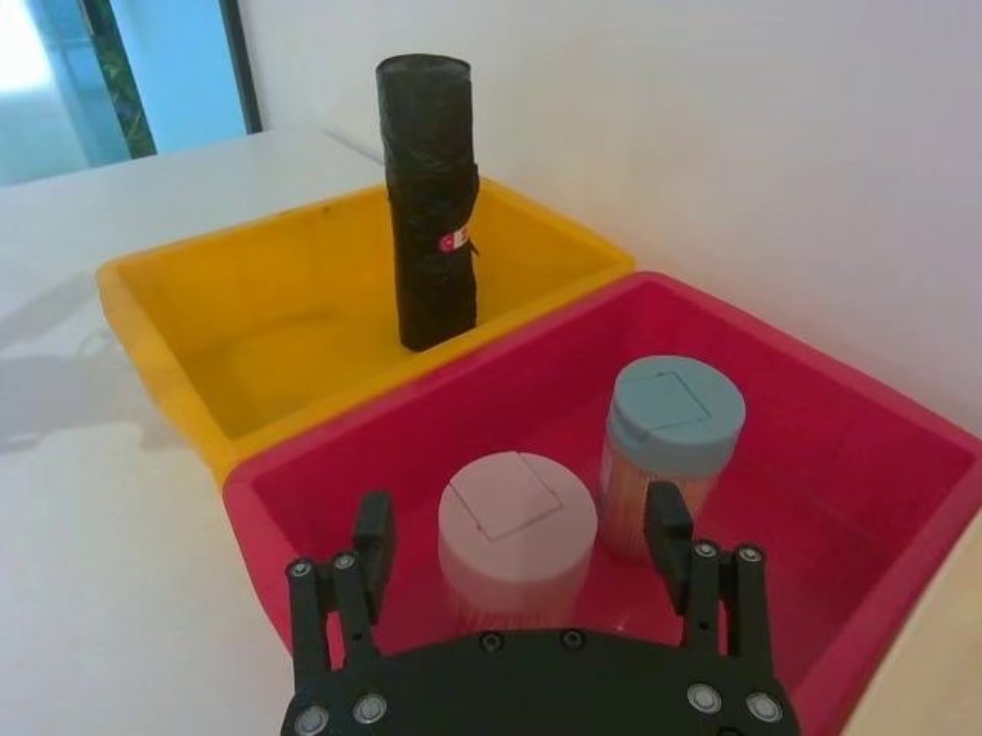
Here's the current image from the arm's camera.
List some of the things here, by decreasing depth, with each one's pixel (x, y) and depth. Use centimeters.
1. yellow plastic bin: [250, 336]; 38.8 cm
2. black cylindrical roll: [425, 109]; 27.8 cm
3. red plastic bin: [855, 492]; 27.6 cm
4. pink lid toothpick container: [517, 531]; 18.5 cm

